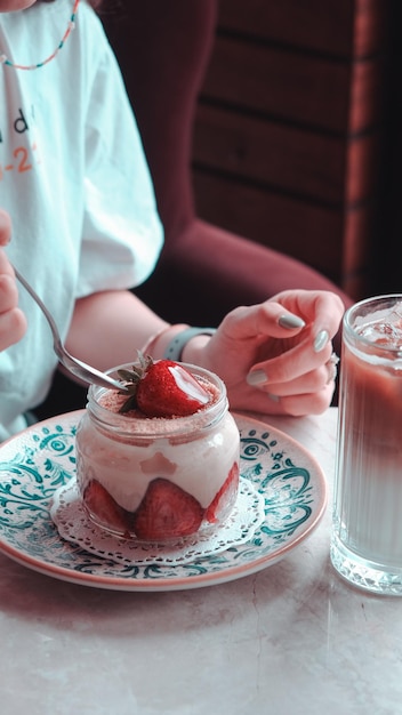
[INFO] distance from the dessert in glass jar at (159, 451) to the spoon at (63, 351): 13 centimeters.
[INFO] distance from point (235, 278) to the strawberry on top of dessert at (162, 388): 53 centimeters.
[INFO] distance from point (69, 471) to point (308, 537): 15 centimeters.
